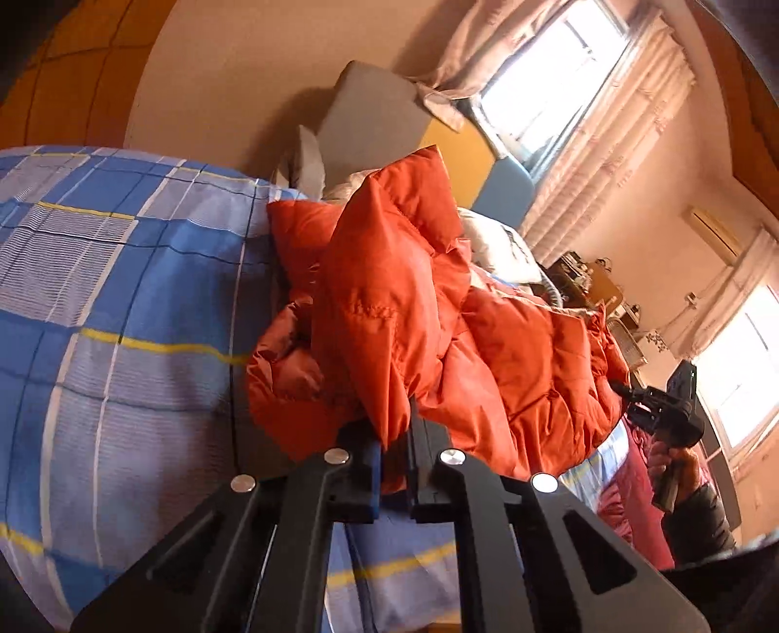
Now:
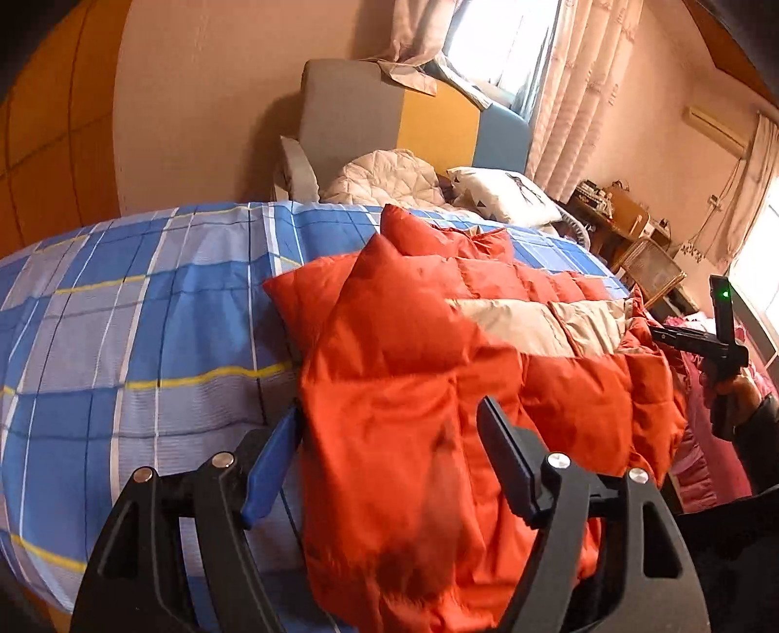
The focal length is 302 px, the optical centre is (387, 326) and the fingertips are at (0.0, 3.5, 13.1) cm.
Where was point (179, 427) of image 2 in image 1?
[133, 397]
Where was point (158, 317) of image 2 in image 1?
[136, 266]
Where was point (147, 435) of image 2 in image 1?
[95, 395]
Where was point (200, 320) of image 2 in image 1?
[181, 284]
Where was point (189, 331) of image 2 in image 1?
[166, 292]
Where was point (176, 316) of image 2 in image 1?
[156, 271]
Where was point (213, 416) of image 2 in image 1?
[174, 395]
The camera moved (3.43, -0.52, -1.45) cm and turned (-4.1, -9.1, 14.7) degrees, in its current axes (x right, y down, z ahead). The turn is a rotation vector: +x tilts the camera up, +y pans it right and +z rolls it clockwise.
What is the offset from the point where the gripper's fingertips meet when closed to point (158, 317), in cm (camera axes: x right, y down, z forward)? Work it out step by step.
Match in image 1: (136, 266)
Lens distortion: too large to triangulate
Estimated depth: about 23.9 cm
Right of the camera: about -23.0 cm
Down from the camera: about -0.9 cm
Offset = (right, down, depth) - fingertips = (-23.0, -0.9, 23.9) - (0.0, 3.5, 13.1) = (-23.0, -4.4, 10.8) cm
Between the fingers? no
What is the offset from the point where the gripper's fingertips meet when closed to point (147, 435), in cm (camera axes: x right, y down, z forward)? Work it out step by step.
Match in image 1: (95, 395)
Lens distortion: too large to triangulate
Estimated depth: about 16.2 cm
Right of the camera: about -18.1 cm
Down from the camera: about 8.2 cm
Offset = (right, down, depth) - fingertips = (-18.1, 8.2, 16.2) - (0.0, 3.5, 13.1) = (-18.1, 4.7, 3.1) cm
Between the fingers? no
